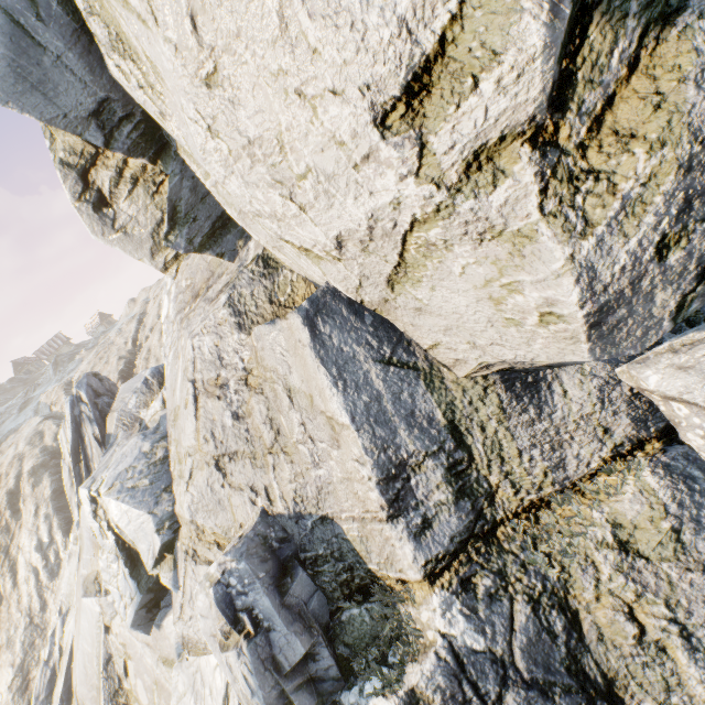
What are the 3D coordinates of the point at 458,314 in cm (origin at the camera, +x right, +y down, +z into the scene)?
(150, -54, 498)

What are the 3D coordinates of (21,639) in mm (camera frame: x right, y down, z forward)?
(-18767, 16269, 19984)

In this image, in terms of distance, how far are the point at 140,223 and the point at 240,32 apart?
8.99 meters

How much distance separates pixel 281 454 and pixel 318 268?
429 cm

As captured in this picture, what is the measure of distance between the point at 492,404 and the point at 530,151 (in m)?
3.93

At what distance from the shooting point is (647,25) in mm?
2709

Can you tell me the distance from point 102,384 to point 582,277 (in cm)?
2052

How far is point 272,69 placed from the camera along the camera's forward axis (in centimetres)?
394

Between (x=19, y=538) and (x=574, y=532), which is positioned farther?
(x=19, y=538)

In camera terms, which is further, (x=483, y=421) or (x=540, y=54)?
(x=483, y=421)

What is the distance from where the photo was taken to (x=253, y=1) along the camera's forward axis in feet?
11.5

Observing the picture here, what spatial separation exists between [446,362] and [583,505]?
2935mm

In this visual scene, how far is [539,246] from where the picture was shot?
11.2ft

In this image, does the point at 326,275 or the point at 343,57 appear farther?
the point at 326,275

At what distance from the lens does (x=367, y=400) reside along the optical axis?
6344 millimetres

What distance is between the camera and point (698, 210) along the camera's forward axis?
2980 mm

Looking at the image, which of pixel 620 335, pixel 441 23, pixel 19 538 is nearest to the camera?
pixel 441 23

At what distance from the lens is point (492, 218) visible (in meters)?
3.46

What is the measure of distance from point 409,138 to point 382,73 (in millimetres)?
580

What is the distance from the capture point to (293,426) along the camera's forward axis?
7676 millimetres

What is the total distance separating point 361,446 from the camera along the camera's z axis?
625 centimetres

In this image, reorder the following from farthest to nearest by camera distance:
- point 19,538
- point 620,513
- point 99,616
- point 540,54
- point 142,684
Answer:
point 19,538 > point 99,616 > point 142,684 > point 620,513 > point 540,54

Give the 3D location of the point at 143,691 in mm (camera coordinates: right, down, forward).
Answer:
(-6861, 11133, 11586)
